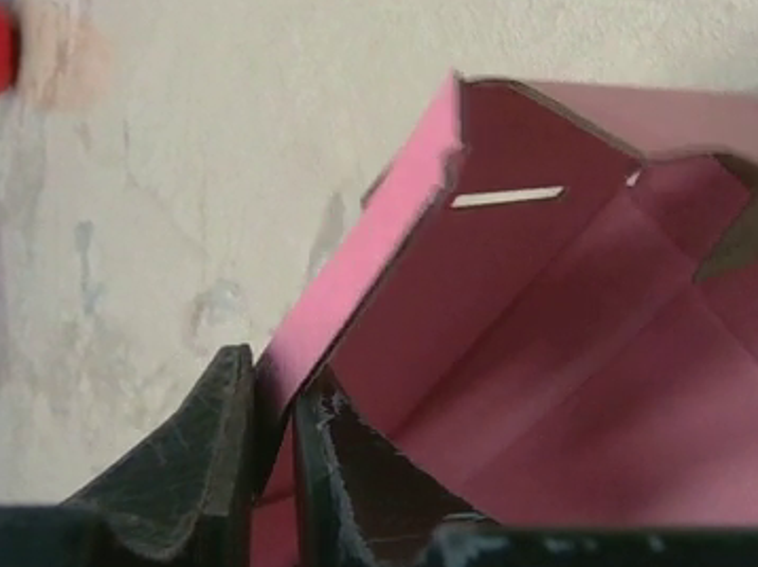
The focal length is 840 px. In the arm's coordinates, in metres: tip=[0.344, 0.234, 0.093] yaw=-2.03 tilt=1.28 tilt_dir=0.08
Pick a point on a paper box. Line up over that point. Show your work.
Paper box: pixel (513, 318)
Going straight down, the gripper lands at: (564, 366)
Gap right in the picture ≈ -0.010 m
Gap up in the picture ≈ 0.011 m
Picture right, in the arm's axes = (cos(yaw), sin(yaw)) = (cos(-2.03), sin(-2.03)) = (-0.443, -0.896)
Picture up, in the arm's axes = (-sin(yaw), cos(yaw)) = (0.896, -0.443)
Move = gap right × picture right + gap up × picture up = -0.010 × (-0.443, -0.896) + 0.011 × (0.896, -0.443) = (0.014, 0.004) m
Goal = tip + move = (0.344, 0.234) + (0.014, 0.004) = (0.358, 0.238) m
Distance to move = √(0.014² + 0.004²) = 0.015 m
Lined up already (within 0.02 m)? 0.015 < 0.02, so yes
